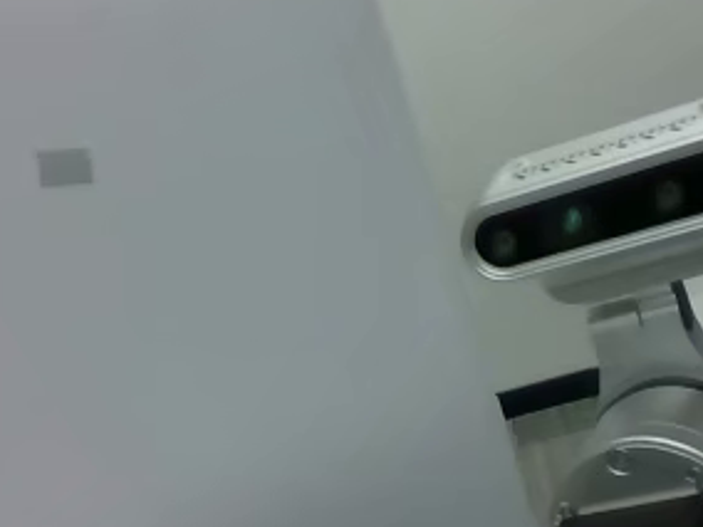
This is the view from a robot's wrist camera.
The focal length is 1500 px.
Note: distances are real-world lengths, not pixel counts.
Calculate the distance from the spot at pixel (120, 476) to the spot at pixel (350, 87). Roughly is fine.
about 271 millimetres

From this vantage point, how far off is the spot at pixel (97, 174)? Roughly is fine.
about 861 millimetres

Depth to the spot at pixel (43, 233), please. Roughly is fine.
about 866 millimetres

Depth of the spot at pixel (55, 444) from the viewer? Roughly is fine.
about 896 millimetres

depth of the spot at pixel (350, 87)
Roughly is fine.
about 869 millimetres

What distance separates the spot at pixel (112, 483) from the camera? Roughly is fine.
about 906 millimetres

